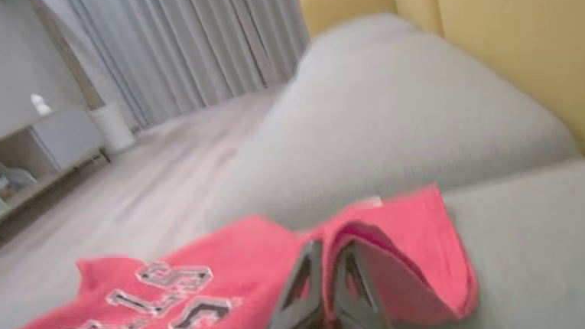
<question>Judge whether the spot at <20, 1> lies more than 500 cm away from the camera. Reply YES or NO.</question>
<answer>NO</answer>
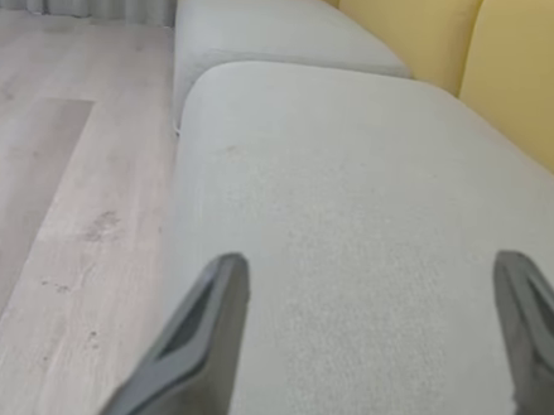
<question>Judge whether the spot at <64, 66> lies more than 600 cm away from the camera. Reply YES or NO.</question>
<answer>NO</answer>
